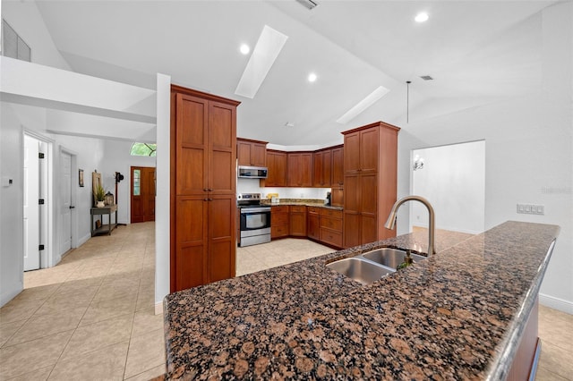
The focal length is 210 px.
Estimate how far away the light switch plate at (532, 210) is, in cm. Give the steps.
Endpoints: (516, 208), (544, 210)
Physical size: about 33.4 cm
Size in the image = sqrt((544 - 516)^2 + (210 - 208)^2) = 28 px
Distance = focal length * physical size / size in the image = 210 * 33.4 / 28 = 250.5 cm
